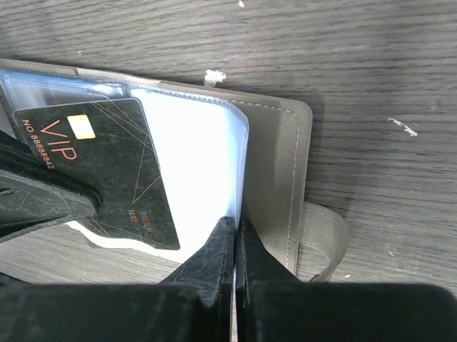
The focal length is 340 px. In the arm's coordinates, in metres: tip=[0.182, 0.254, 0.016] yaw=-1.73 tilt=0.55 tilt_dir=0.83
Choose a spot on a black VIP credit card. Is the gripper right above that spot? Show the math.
Black VIP credit card: at (86, 137)
Where the gripper would land: (243, 220)
Error right in the image ≈ -0.066 m
Error up in the image ≈ 0.034 m
Image right, in the arm's axes = (cos(yaw), sin(yaw)) = (cos(-1.73), sin(-1.73)) = (-0.159, -0.987)
Image up, in the arm's axes = (-sin(yaw), cos(yaw)) = (0.987, -0.159)
Move = error right · image right + error up · image up = -0.066 · (-0.159, -0.987) + 0.034 · (0.987, -0.159) = (0.044, 0.060) m
New position = tip + move = (0.182, 0.254) + (0.044, 0.060) = (0.226, 0.314) m
Distance to move = √(0.044² + 0.060²) = 0.074 m
Lined up (within 0.02 m)? 0.074 ≥ 0.02, so no
